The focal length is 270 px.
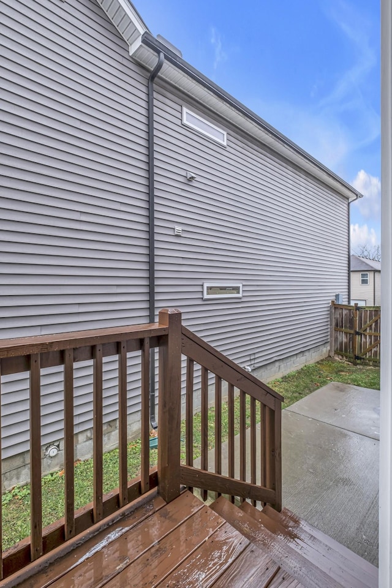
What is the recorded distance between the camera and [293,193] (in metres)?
6.24

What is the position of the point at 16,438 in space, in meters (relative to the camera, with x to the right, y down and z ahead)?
(-1.74, 1.40, 2.65)

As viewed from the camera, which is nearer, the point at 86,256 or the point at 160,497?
the point at 160,497

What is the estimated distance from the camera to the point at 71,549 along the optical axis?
1.13 meters

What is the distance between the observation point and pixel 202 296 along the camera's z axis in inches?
171

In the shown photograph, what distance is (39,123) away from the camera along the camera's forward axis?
2748 millimetres

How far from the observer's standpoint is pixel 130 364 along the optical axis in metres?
3.50

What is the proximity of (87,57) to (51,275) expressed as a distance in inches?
97.9

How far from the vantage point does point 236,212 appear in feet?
16.1

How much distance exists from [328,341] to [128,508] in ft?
24.9

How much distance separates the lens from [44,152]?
9.14 feet

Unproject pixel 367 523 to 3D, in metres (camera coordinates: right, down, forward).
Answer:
(1.41, 1.88, 2.24)

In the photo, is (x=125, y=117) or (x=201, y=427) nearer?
(x=201, y=427)

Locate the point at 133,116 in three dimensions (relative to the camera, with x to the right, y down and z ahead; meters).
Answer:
(-0.79, -2.25, 3.47)

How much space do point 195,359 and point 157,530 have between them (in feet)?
2.55

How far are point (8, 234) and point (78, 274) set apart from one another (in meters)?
0.73

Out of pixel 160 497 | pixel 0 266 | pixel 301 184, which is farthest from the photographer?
pixel 301 184

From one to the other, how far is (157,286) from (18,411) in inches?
80.5

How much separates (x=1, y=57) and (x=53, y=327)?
257 centimetres

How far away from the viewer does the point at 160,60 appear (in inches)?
133

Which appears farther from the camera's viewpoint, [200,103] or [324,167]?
[324,167]

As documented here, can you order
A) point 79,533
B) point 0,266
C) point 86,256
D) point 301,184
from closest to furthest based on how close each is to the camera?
point 79,533
point 0,266
point 86,256
point 301,184

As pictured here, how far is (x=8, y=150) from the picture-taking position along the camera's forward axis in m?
2.57
